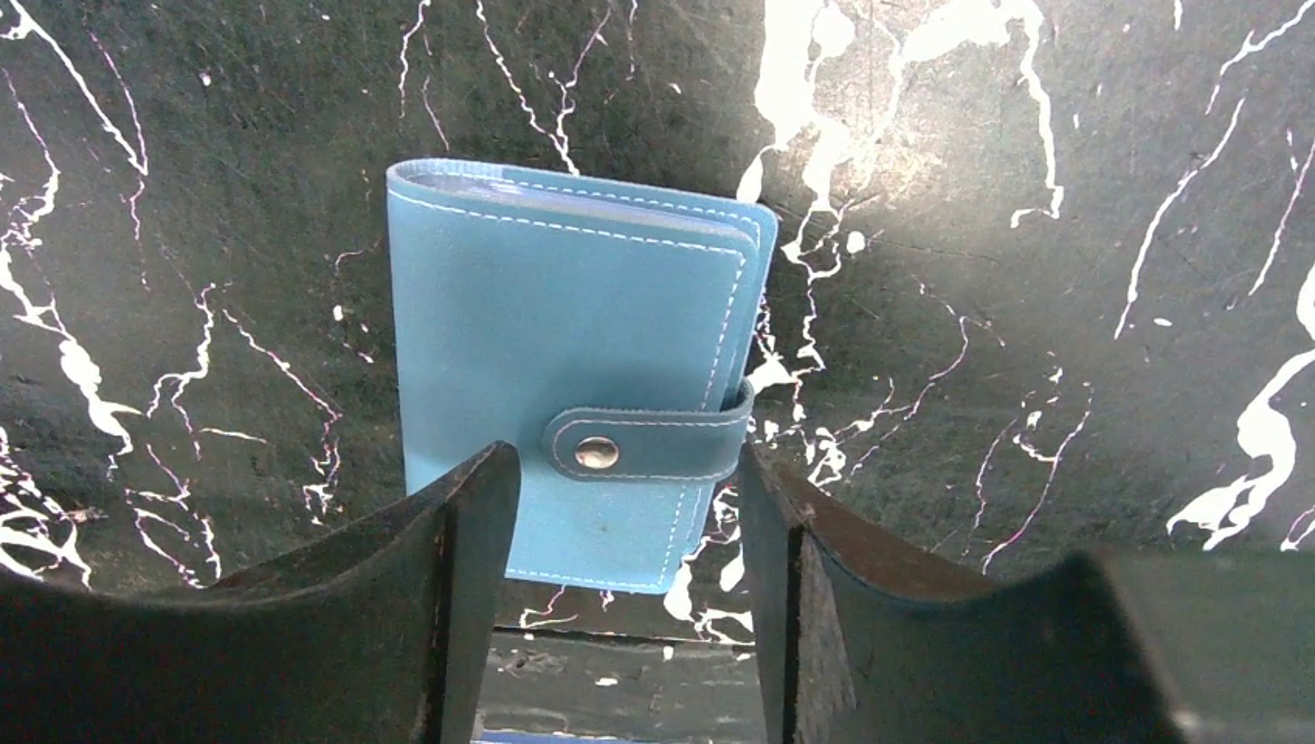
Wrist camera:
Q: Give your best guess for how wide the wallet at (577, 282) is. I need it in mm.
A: 79 mm
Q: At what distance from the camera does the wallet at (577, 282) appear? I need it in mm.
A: 131 mm
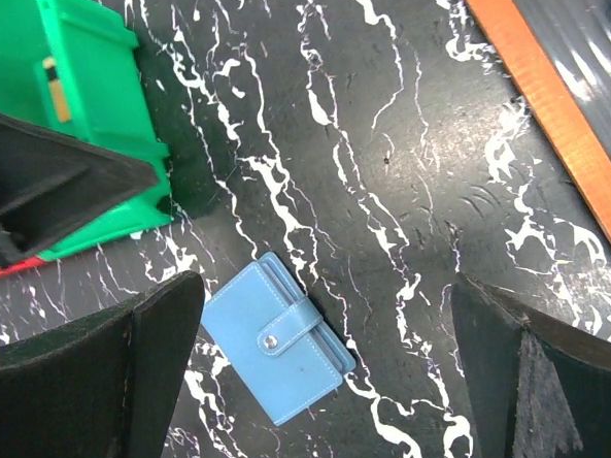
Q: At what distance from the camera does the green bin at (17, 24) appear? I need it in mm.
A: 309 mm
